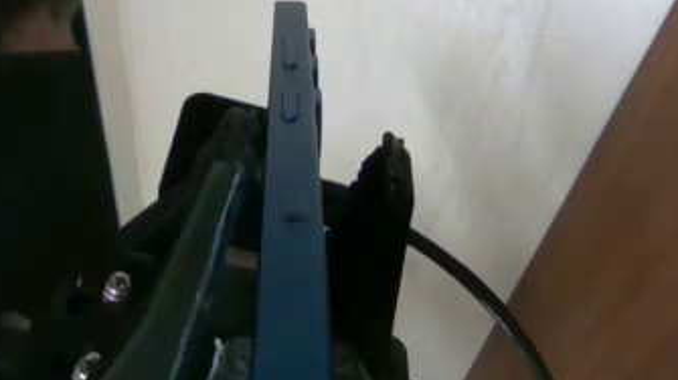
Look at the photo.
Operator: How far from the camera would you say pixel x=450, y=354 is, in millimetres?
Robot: It's roughly 799 millimetres from the lens.
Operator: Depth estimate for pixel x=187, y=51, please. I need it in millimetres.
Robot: Roughly 420 millimetres from the viewpoint.
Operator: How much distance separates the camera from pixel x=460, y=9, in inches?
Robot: About 16.7 inches from the camera.
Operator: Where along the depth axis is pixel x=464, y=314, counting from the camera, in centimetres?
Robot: Roughly 73.3 centimetres from the viewpoint.
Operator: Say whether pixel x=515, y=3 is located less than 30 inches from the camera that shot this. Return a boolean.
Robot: true
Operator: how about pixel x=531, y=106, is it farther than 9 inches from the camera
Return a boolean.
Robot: true
